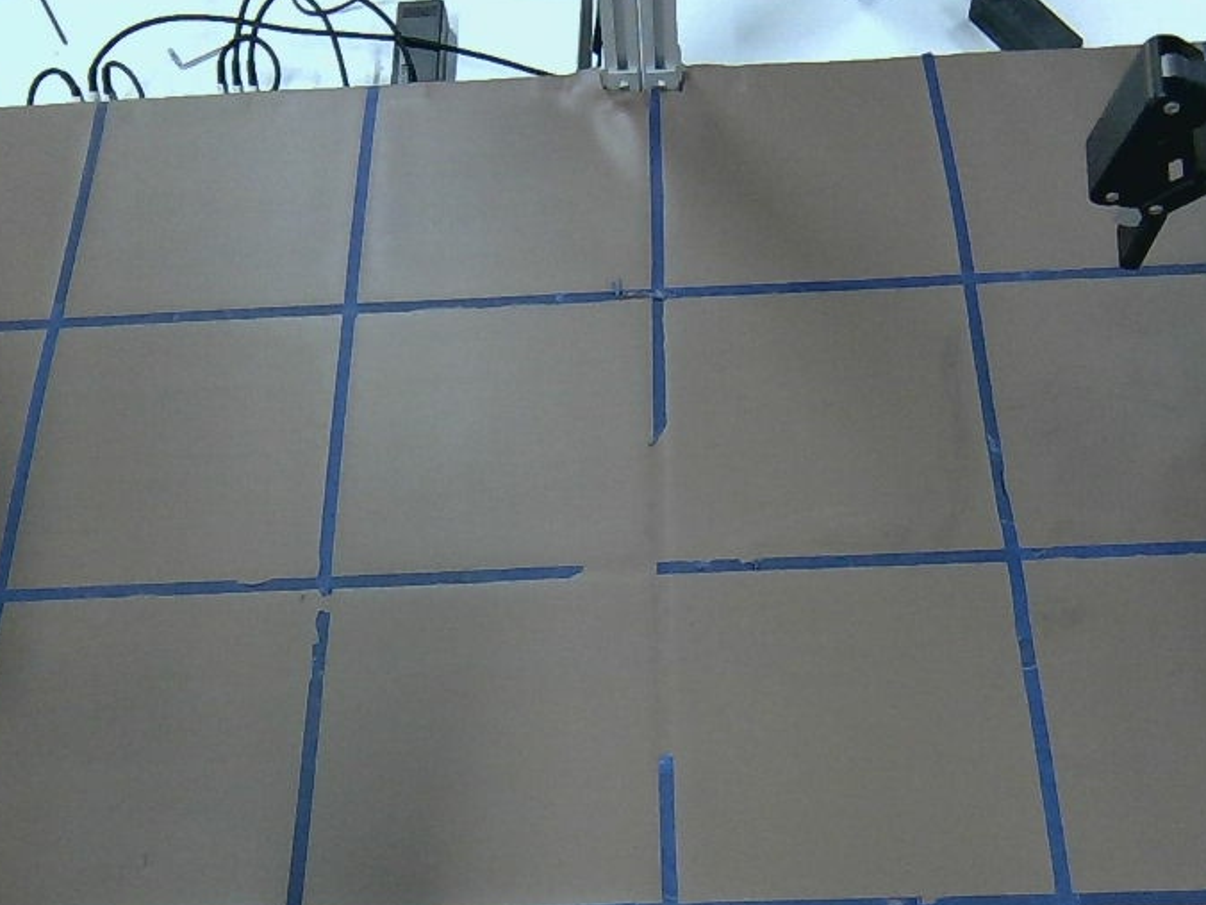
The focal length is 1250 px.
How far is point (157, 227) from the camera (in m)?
1.039
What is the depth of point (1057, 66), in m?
1.050
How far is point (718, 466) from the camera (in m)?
0.913
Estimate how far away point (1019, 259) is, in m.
0.980
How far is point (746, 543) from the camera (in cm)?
88.9
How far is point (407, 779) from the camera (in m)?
0.831
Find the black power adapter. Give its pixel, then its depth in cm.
(1003, 11), 116.8 cm
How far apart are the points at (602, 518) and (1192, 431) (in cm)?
43.3
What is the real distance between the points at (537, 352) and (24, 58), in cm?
68.9
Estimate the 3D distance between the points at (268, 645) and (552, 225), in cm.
41.0
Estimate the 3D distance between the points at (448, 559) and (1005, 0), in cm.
77.1
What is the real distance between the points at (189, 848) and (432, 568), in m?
0.250
